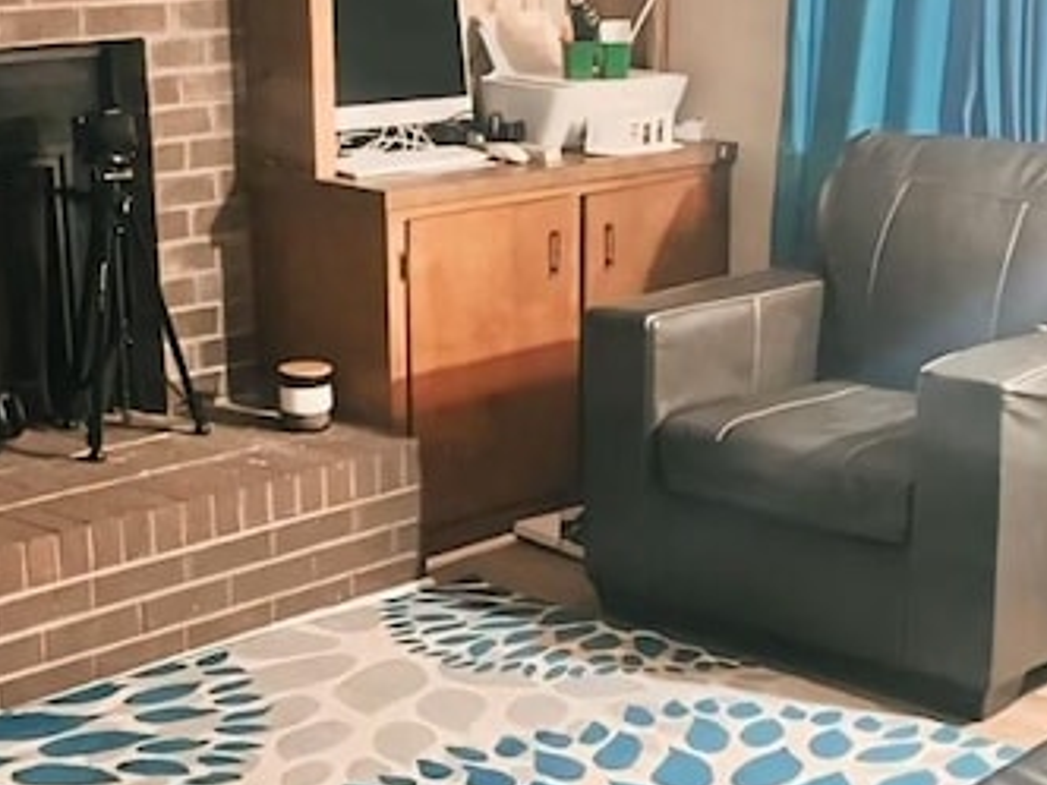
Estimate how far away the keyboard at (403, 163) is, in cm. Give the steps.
Edge pixels: (338, 167), (488, 159)
True span: about 30.5 cm
Span in the image = sqrt((488 - 338)^2 + (167 - 159)^2) = 150 px
Focal length: about 2340 px
Distance from the camera = focal length * true span / span in the image = 2340 * 30.5 / 150 = 475.8 cm
